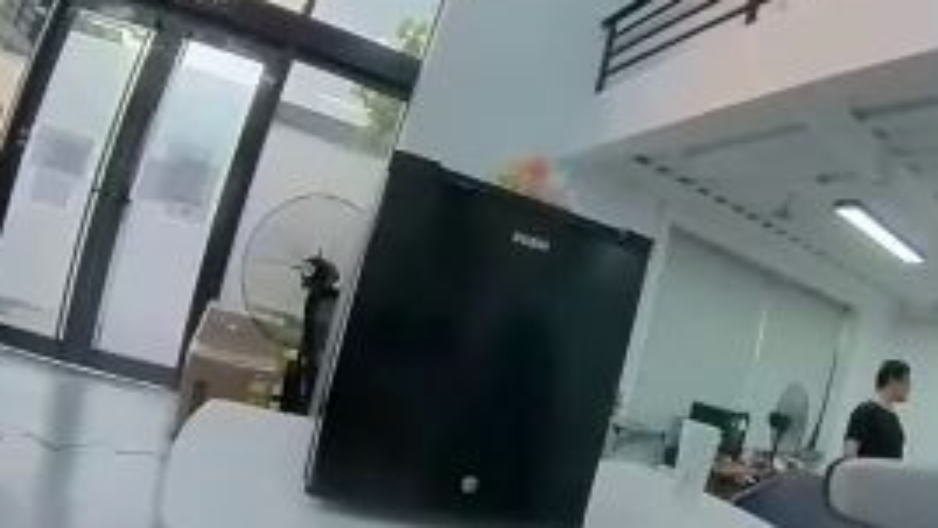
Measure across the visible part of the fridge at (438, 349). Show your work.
Actual size ≈ 42.2 cm
Edges: (340, 321), (612, 399)
Size in the image = sqrt((612 - 340)^2 + (399 - 321)^2) = 283 px
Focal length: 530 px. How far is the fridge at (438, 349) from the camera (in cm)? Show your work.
Depth = focal length * actual size / size in the image = 530 * 42.2 / 283 = 79.0 cm
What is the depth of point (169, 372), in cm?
324.7
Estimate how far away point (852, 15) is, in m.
2.092
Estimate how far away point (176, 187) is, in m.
3.185
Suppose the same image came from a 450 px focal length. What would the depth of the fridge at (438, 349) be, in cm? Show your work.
Depth = focal length * actual size / size in the image = 450 * 42.2 / 283 = 67.1 cm
